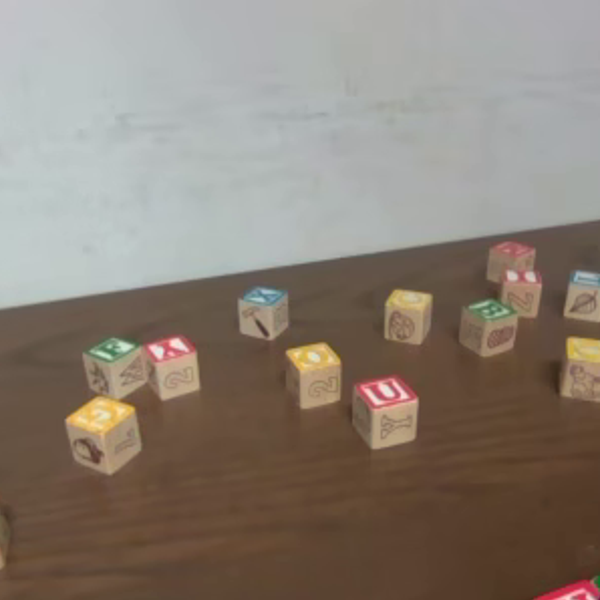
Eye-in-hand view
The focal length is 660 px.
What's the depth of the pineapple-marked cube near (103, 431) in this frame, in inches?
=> approximately 14.5 inches
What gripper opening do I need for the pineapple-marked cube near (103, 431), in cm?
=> approximately 3.9 centimeters
